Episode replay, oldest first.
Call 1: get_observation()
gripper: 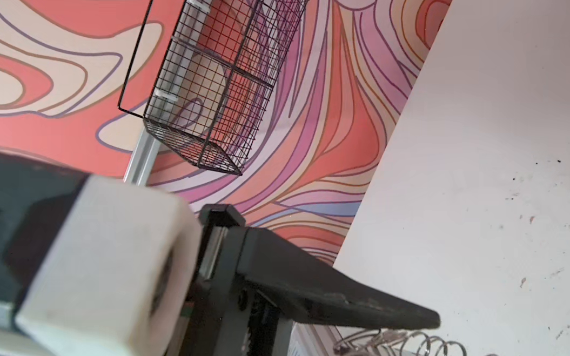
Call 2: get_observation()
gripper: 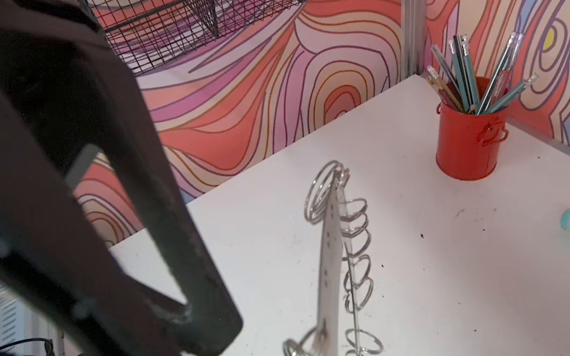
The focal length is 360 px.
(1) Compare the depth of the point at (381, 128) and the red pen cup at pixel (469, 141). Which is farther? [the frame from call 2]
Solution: the point at (381, 128)
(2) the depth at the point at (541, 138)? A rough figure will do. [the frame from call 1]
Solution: 39 centimetres
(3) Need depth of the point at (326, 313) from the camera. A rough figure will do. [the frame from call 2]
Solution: 9 centimetres
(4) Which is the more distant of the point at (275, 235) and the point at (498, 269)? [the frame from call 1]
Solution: the point at (498, 269)
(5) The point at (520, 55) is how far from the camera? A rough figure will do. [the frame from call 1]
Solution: 44 centimetres
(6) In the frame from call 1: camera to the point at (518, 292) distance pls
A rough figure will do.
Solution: 36 centimetres
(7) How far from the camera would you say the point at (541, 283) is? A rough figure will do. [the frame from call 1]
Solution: 34 centimetres
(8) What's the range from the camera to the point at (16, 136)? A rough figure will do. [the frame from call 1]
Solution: 54 centimetres
